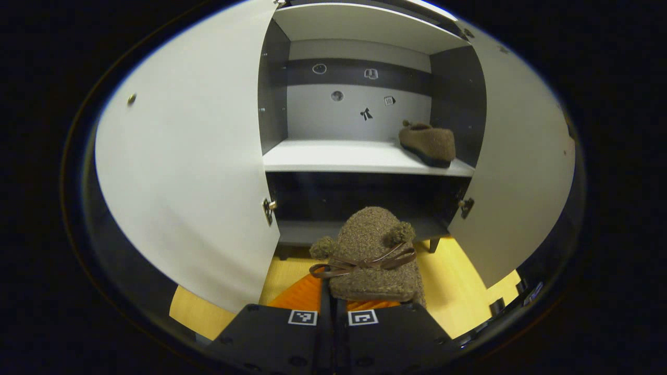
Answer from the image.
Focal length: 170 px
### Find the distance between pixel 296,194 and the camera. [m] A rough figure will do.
roughly 0.54 meters

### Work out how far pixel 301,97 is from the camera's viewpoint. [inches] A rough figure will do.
roughly 17 inches

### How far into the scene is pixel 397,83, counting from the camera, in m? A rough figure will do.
roughly 0.42 meters

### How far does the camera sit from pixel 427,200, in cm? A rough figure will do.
roughly 49 centimeters

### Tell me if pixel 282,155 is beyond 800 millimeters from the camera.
no

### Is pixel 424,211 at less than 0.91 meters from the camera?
yes

